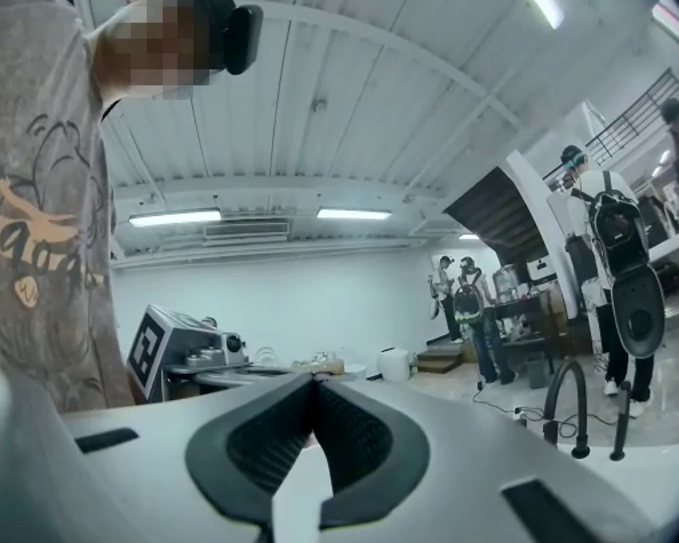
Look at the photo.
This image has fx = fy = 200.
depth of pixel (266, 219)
Approximately 268.5 centimeters
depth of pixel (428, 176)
Approximately 276.6 centimeters
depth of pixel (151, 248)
Approximately 238.9 centimeters
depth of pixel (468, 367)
Approximately 265.7 centimeters
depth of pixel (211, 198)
Approximately 212.3 centimeters
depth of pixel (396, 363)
Approximately 305.7 centimeters
